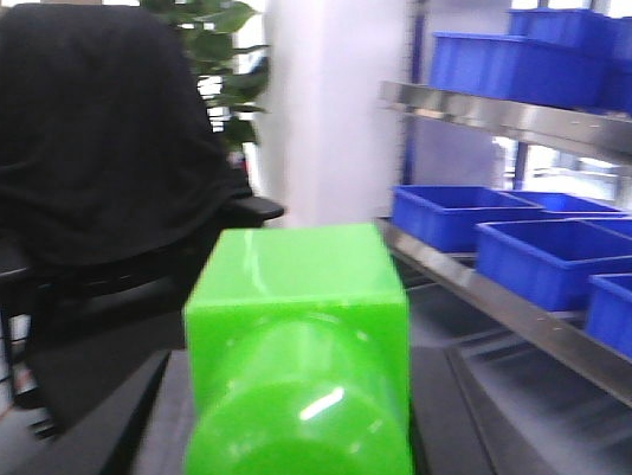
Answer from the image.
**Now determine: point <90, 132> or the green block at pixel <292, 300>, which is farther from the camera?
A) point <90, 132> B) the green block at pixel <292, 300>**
A

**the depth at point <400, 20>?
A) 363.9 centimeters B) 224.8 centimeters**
B

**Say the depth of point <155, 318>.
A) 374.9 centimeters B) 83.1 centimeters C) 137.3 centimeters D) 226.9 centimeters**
C

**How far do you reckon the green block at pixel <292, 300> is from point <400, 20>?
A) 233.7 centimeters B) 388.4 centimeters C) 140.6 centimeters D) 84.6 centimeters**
A

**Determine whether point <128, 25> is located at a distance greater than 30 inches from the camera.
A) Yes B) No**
A

